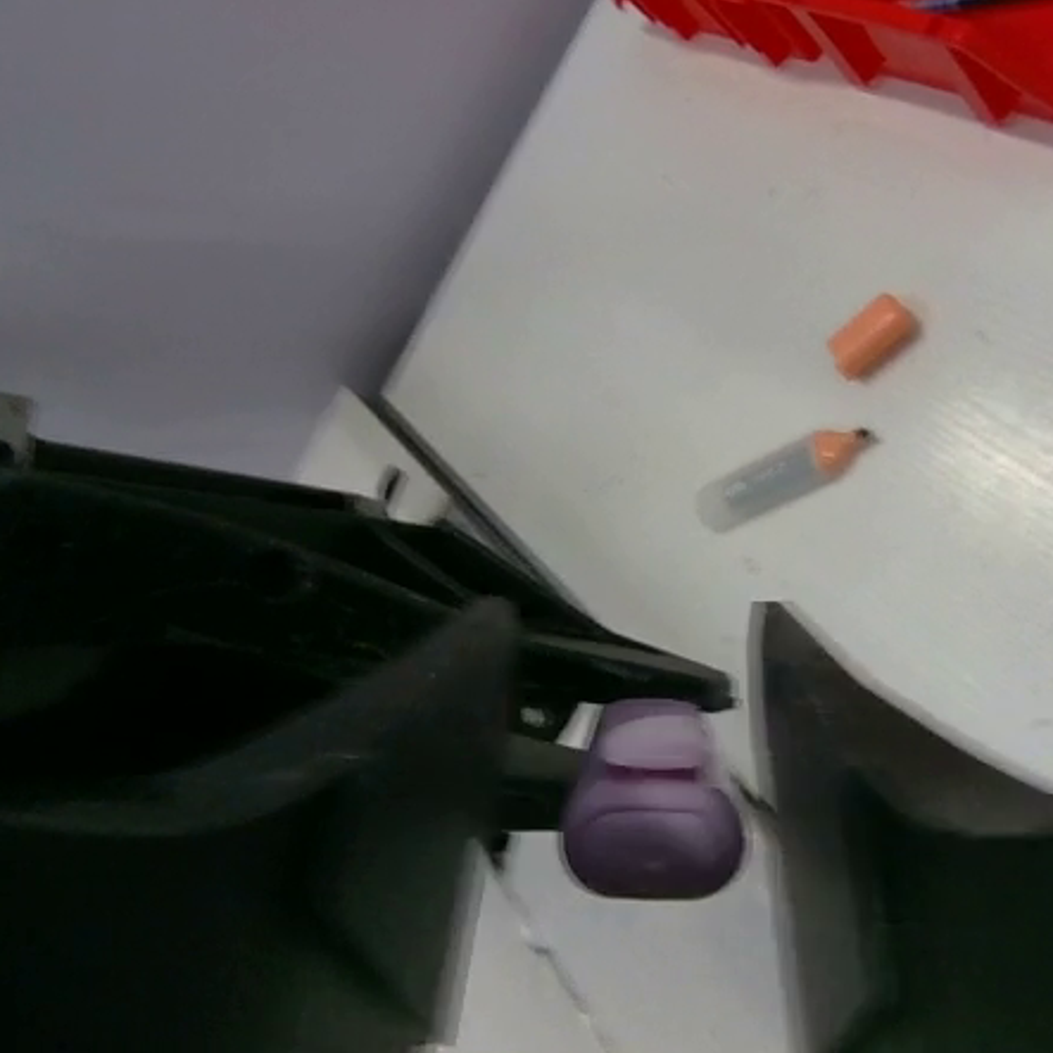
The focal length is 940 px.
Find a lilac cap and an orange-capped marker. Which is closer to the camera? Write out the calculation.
Lilac cap: at (652, 830), depth ≈ 11.1 cm
Orange-capped marker: at (873, 336), depth ≈ 45.4 cm
Depths: 11.1 < 45.4
Closer to the camera: lilac cap
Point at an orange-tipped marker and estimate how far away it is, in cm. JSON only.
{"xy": [816, 459], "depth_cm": 46.4}
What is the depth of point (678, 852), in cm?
11.1
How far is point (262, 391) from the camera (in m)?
0.73
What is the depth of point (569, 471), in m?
0.59
